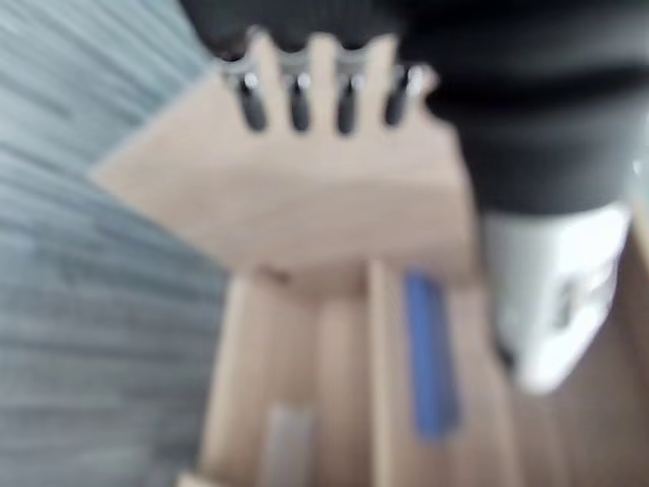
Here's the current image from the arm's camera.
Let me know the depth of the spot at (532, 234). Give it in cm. 6.6 centimetres.
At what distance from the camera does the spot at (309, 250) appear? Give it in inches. 25.5 inches.
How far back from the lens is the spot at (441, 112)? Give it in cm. 6.1 centimetres.
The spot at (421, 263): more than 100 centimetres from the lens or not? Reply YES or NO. NO.
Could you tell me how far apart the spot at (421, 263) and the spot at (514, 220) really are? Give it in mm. 511 millimetres.
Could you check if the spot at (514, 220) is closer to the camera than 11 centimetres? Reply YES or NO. YES.
